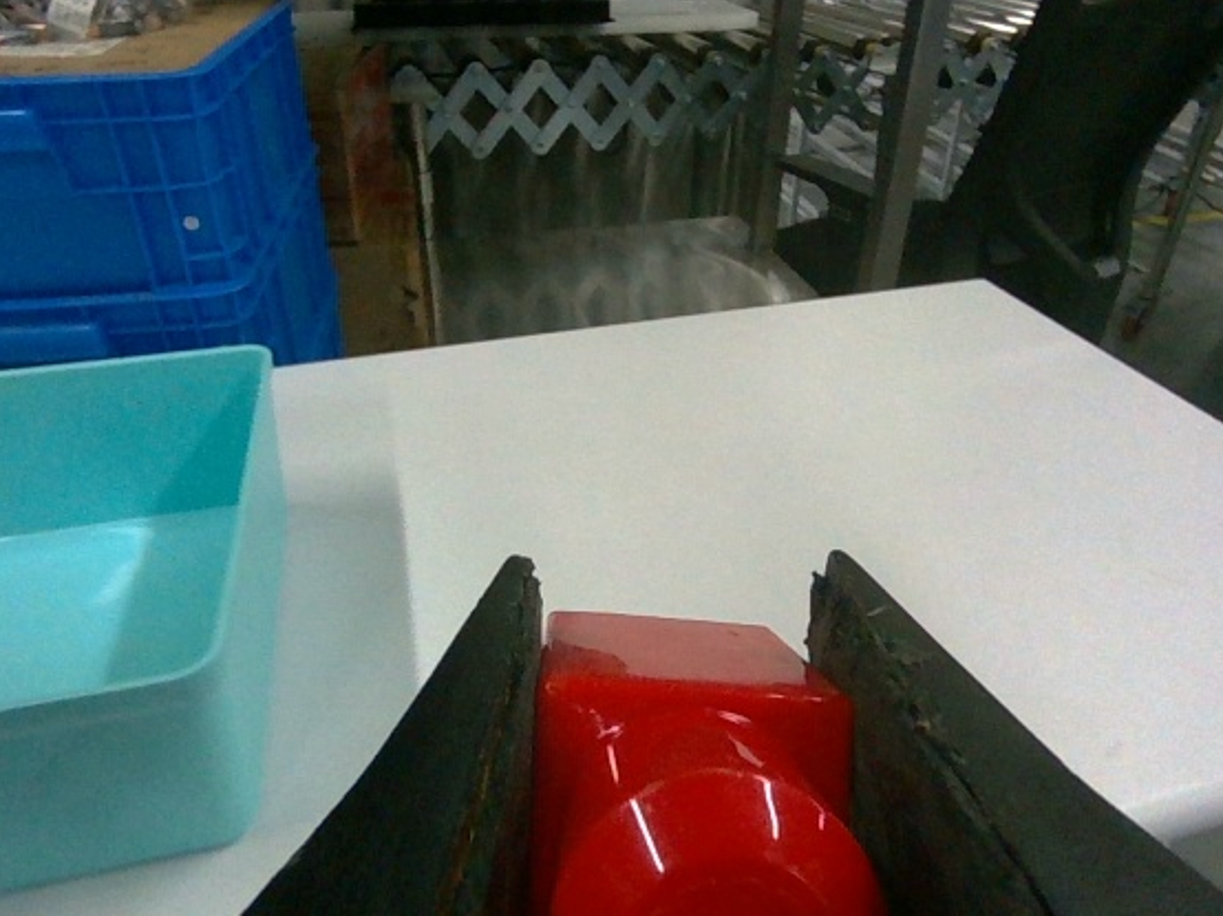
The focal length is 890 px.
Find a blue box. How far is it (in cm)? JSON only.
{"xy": [71, 729], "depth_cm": 28.5}
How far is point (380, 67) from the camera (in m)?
1.257
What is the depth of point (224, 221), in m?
0.672
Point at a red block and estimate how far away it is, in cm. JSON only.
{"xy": [692, 762], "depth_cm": 7.5}
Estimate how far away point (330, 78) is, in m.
1.038
